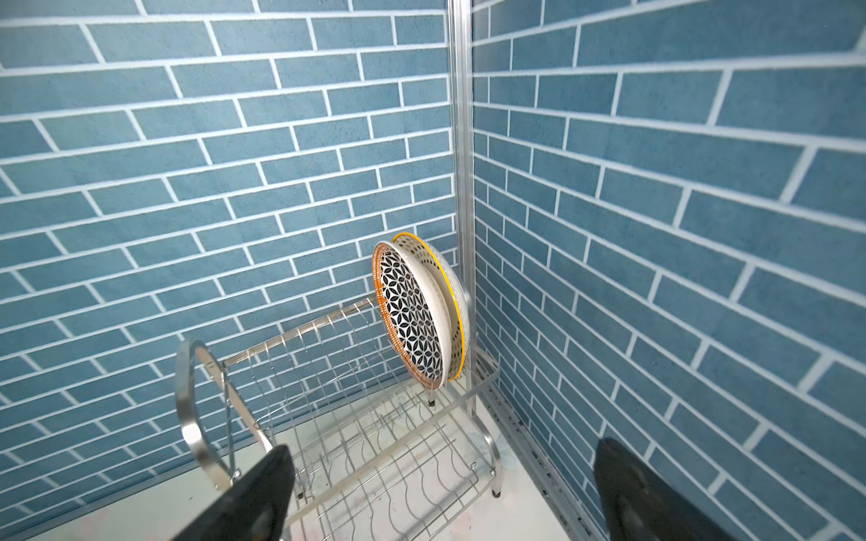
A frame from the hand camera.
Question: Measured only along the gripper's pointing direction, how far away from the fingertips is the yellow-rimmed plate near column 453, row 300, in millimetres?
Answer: 242

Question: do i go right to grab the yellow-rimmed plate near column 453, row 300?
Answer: Yep.

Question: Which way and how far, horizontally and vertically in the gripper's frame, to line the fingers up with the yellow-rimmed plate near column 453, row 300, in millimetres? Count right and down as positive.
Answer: 17, 89

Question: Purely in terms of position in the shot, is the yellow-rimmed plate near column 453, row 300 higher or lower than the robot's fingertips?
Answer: Higher.

